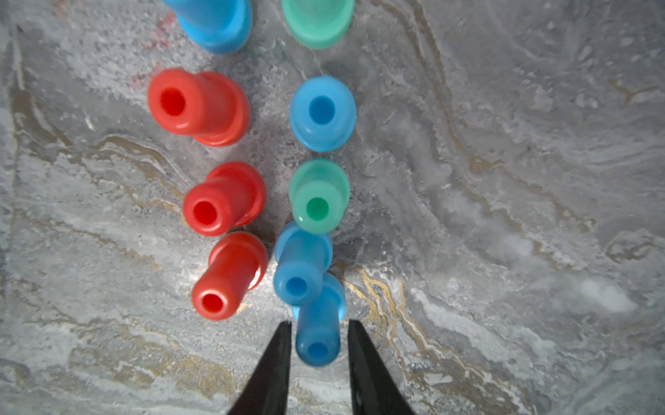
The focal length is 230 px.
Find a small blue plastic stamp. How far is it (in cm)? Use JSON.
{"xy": [319, 316], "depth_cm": 9.1}
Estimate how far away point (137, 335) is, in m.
0.13
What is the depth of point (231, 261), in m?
0.09
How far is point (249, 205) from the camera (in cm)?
9.5
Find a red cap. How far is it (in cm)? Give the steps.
Location: (199, 105)
Edge pixels: (148, 102), (249, 113)
Apparent size = sqrt((249 - 148)^2 + (113 - 102)^2) = 102 px
Physical size ≈ 3.3 cm
Depth = focal length * physical size / apparent size = 230 * 3.3 / 102 = 7.4 cm
